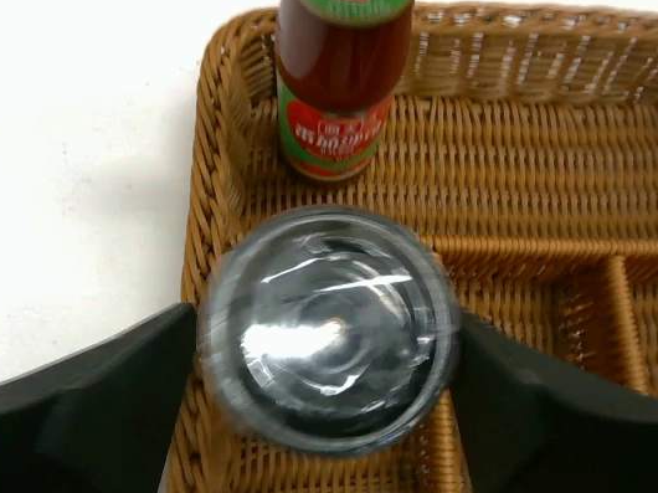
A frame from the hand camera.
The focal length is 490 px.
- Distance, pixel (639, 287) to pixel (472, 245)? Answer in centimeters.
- 12.0 cm
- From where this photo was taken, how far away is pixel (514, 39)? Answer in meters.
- 0.254 m
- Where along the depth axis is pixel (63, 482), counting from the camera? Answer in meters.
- 0.078 m
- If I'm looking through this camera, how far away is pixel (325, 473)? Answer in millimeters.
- 228 mm
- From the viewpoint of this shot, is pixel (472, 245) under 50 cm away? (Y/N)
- Y
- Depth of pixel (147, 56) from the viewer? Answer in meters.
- 0.303 m
